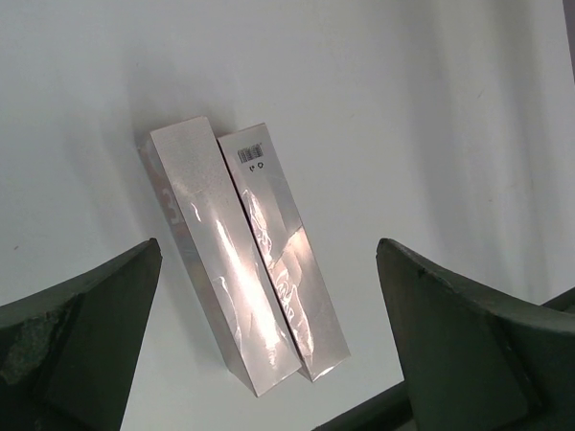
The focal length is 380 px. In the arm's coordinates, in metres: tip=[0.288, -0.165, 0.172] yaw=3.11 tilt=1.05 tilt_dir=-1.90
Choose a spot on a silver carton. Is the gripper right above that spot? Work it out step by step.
Silver carton: pixel (182, 157)
Spot straight below the gripper: (191, 245)
Gap right in the image ≈ -0.008 m
Gap up in the image ≈ 0.058 m
Image right, in the arm's axes = (cos(yaw), sin(yaw)) = (cos(3.11), sin(3.11)) = (-1.000, 0.032)
Image up, in the arm's axes = (-sin(yaw), cos(yaw)) = (-0.032, -1.000)
Move = gap right · image right + gap up · image up = -0.008 · (-1.000, 0.032) + 0.058 · (-0.032, -1.000) = (0.006, -0.058) m
Target = tip + move = (0.288, -0.165) + (0.006, -0.058) = (0.294, -0.223) m
Length of the move = √(0.006² + (-0.058)²) = 0.058 m
Lined up (within 0.02 m)? 0.058 ≥ 0.02, so no
